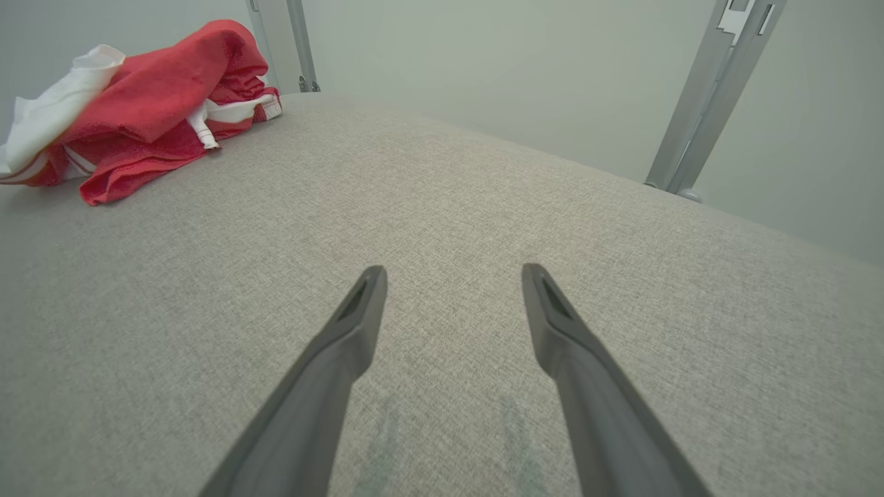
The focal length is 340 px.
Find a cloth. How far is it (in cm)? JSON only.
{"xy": [185, 97], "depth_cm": 29.8}
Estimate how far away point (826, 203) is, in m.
0.45
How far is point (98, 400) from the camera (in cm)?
15.2
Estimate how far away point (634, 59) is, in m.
0.51
